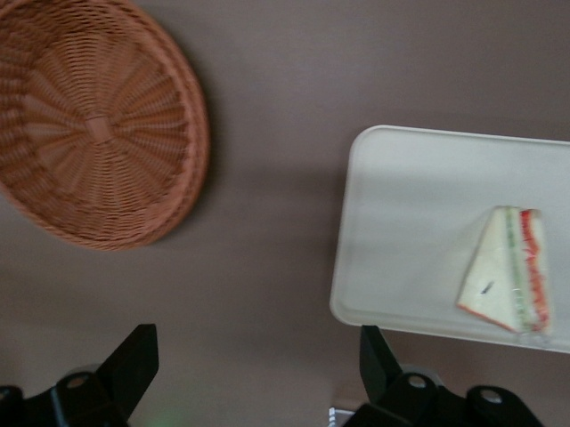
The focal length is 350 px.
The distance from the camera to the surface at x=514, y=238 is 41.9 cm.
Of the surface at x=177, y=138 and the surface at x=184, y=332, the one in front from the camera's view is the surface at x=177, y=138.
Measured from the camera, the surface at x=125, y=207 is 45.7 cm away.
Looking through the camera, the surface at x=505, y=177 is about 40.0 cm away.
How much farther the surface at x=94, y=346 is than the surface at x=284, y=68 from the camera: 16.2 cm.
